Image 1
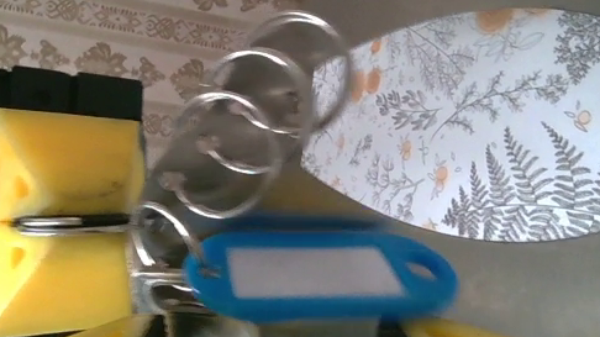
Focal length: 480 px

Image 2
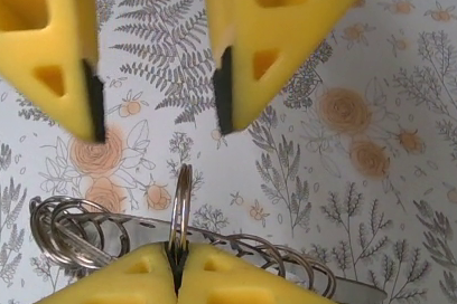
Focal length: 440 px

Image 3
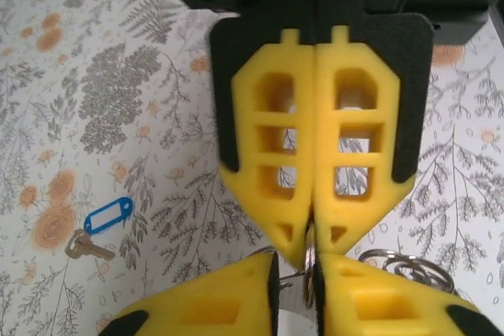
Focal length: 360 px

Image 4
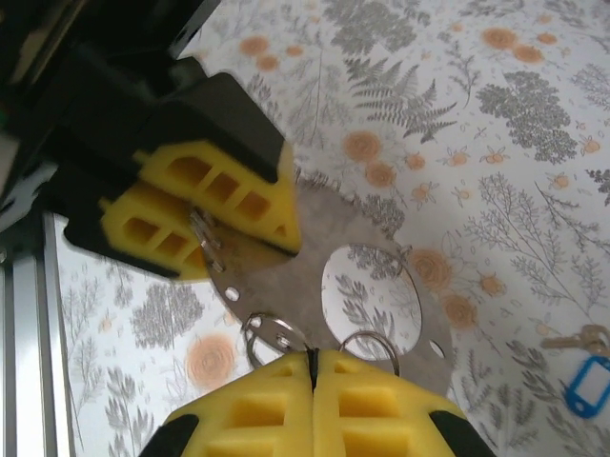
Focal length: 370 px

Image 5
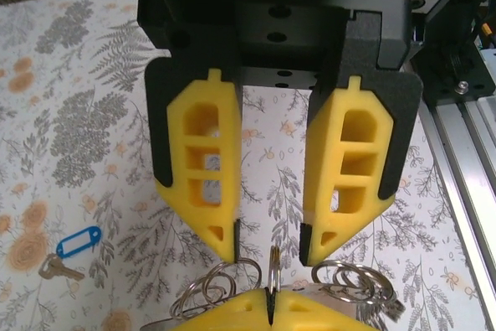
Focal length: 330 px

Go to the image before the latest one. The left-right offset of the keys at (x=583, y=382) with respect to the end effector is 20.3 centimetres to the right.
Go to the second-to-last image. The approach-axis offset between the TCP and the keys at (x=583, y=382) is 12.6 centimetres.
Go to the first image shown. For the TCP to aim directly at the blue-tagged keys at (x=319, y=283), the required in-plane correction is 0.8 centimetres to the right and 1.7 centimetres up.
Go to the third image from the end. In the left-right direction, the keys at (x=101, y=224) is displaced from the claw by 17.5 centimetres to the left.
